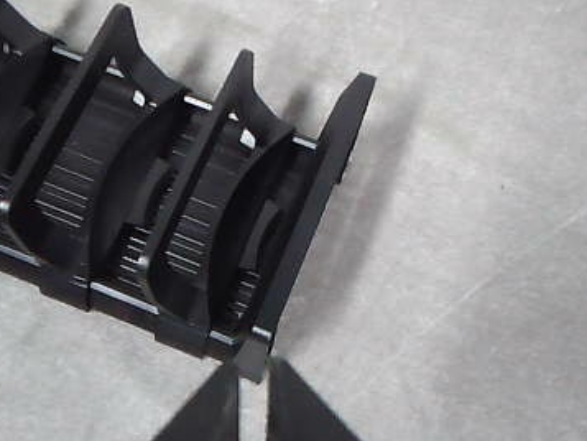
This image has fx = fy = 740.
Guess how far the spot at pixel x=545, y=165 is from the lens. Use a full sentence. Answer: From the lens, the spot at pixel x=545, y=165 is about 0.381 m away.
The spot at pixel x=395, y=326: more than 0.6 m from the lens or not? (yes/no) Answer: no
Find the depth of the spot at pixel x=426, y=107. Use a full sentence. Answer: The range from the camera to the spot at pixel x=426, y=107 is 0.388 m.
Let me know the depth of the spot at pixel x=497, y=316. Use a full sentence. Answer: The z-distance from the camera to the spot at pixel x=497, y=316 is 0.349 m.
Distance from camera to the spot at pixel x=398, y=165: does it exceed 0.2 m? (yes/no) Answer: yes
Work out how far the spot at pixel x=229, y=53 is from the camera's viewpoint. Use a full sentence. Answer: In camera coordinates, the spot at pixel x=229, y=53 has a depth of 0.390 m.
